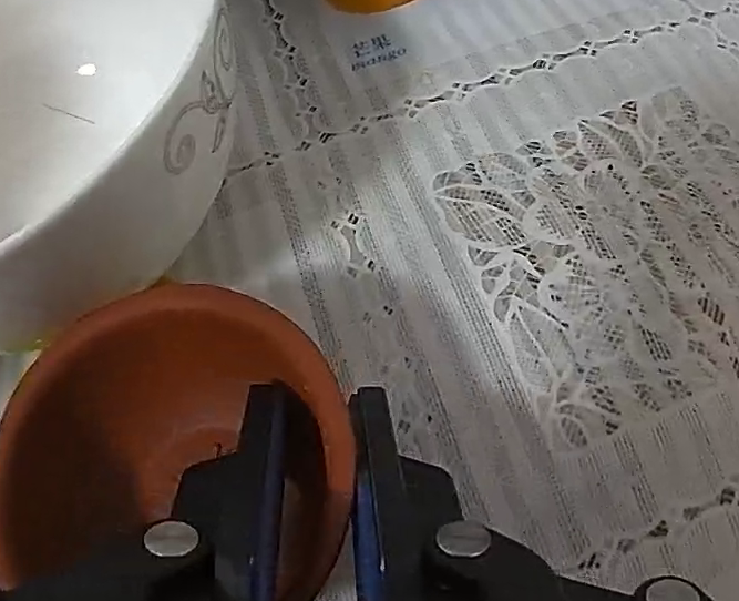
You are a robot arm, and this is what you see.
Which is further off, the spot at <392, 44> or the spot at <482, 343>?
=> That would be the spot at <392, 44>.
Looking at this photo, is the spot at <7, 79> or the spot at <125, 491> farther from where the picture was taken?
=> The spot at <7, 79> is further.
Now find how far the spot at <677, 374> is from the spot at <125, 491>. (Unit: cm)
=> I'd say 11.1 cm.
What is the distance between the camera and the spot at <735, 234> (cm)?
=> I'd say 13.9 cm.
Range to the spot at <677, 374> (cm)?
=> Its depth is about 12.8 cm.
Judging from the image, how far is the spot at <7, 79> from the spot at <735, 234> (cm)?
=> They're about 19.7 cm apart.
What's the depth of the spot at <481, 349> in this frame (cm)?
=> It's about 14.0 cm away.
